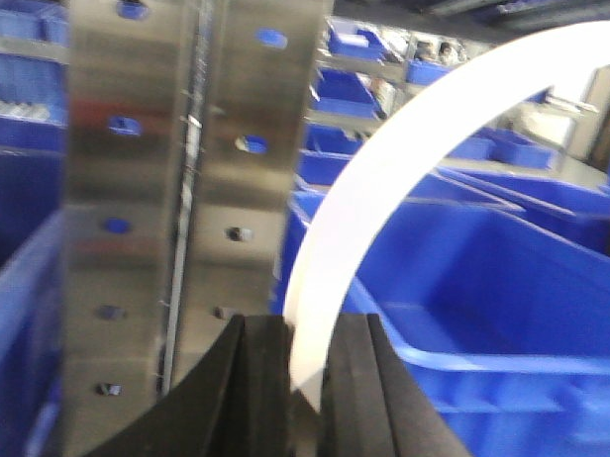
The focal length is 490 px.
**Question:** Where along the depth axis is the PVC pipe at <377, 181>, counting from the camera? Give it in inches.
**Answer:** 4.0 inches

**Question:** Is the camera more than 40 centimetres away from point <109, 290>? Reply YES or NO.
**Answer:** NO

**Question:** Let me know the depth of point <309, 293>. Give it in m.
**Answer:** 0.104 metres

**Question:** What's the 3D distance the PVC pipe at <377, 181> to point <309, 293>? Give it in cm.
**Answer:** 2.8 centimetres

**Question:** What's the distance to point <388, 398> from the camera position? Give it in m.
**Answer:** 0.082 metres

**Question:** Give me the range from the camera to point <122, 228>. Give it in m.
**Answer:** 0.226 metres

